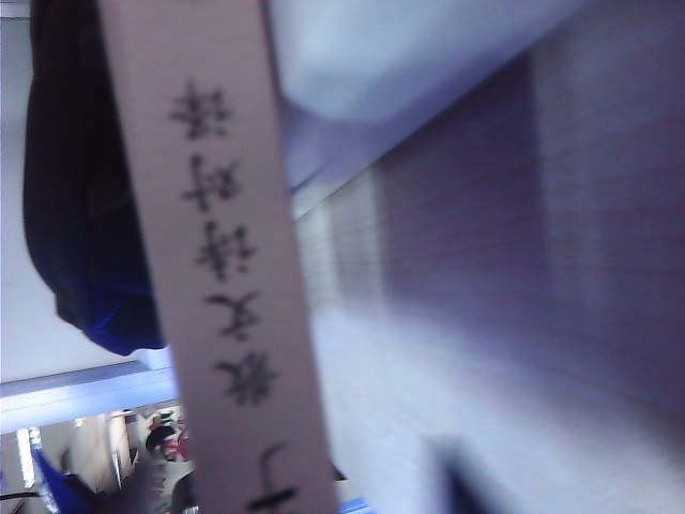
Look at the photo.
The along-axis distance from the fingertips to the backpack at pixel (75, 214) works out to 200 mm.
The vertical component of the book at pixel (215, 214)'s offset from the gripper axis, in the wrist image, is 58 mm up.
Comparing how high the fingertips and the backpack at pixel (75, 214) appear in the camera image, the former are lower.
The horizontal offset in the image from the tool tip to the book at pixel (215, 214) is 5 mm to the left.
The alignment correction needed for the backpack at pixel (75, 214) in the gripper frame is 161 mm to the left and 52 mm down.
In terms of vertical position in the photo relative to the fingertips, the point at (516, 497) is further down.
